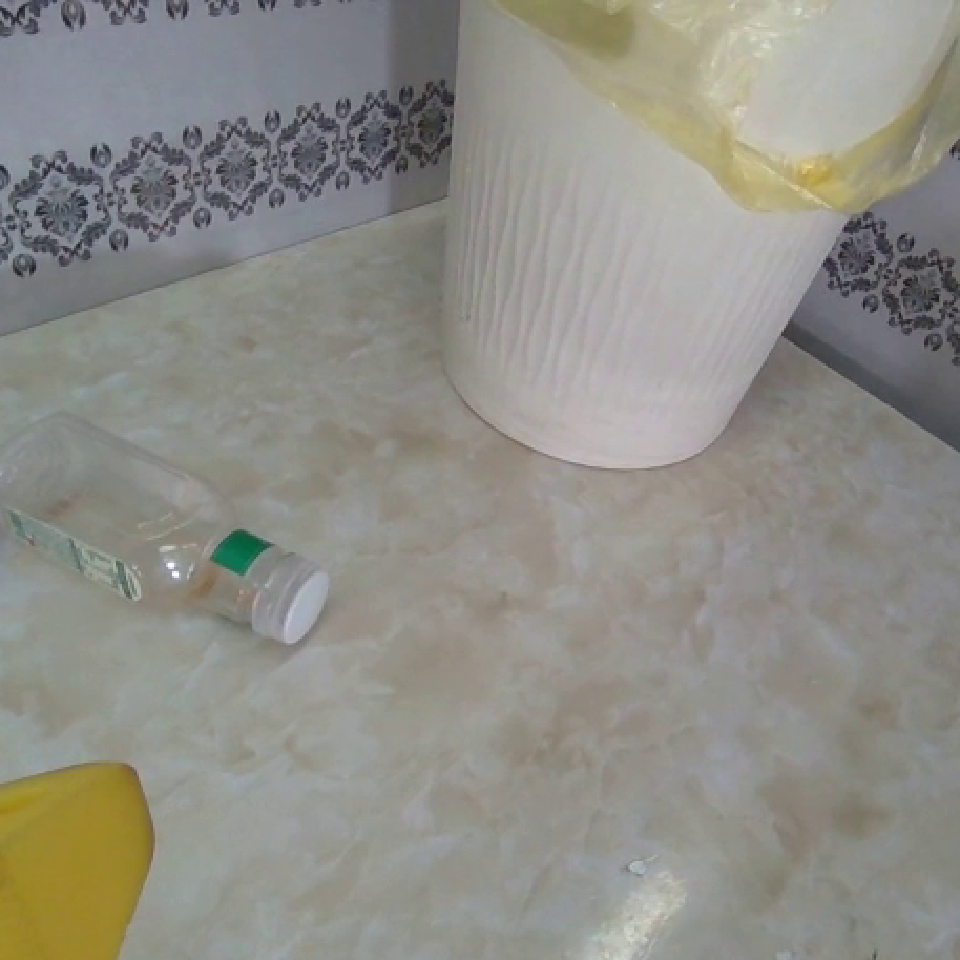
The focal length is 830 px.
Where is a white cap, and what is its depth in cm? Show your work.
Position in the image: (295, 593)
Opposite edges: (271, 637), (309, 560)
Apparent size = sqrt((309 - 271)**2 + (637 - 560)**2) = 86 px
True size ~ 3.9 cm
Depth = focal length * true size / apparent size = 830 * 3.9 / 86 = 37.6 cm
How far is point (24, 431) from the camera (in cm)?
42.9
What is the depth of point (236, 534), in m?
0.39
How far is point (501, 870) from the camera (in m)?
0.36
